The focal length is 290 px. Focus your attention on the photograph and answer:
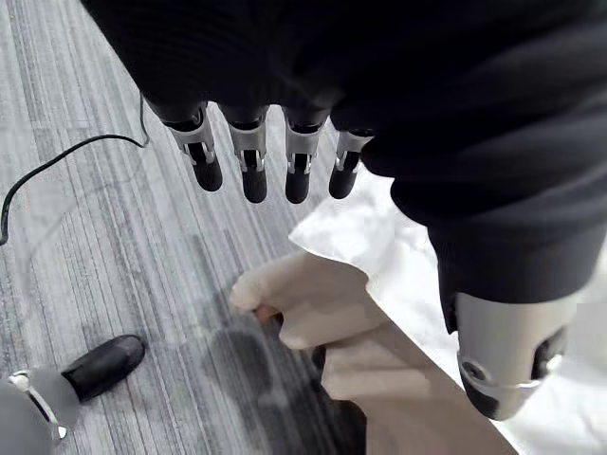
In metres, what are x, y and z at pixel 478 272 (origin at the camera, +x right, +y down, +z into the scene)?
(0.039, 0.009, 0.068)

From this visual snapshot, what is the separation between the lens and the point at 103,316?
0.528 m

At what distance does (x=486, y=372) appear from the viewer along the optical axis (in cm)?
8.3

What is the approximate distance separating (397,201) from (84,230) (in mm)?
664

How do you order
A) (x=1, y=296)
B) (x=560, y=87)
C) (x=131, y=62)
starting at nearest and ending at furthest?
(x=560, y=87) < (x=131, y=62) < (x=1, y=296)

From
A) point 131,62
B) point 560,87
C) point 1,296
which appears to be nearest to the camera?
point 560,87

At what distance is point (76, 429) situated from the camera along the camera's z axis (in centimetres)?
46.8

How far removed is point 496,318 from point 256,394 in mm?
636

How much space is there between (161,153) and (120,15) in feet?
2.226

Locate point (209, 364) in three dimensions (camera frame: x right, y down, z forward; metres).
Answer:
(-0.207, 0.259, 0.580)

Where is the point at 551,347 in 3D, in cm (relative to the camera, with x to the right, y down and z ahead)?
(6.1, 2.9, 7.4)

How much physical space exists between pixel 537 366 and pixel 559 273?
3.3 centimetres

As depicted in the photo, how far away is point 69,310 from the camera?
0.511 metres

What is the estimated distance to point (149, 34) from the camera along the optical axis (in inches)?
2.50

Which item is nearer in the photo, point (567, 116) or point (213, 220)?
point (567, 116)

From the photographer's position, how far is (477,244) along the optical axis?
6.3 cm

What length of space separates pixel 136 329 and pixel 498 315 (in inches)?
24.48

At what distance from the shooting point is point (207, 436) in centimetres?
54.9

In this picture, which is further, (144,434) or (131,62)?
(144,434)

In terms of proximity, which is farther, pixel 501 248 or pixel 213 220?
pixel 213 220

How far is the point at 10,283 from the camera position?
19.09 inches

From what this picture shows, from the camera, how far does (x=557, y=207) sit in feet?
0.174
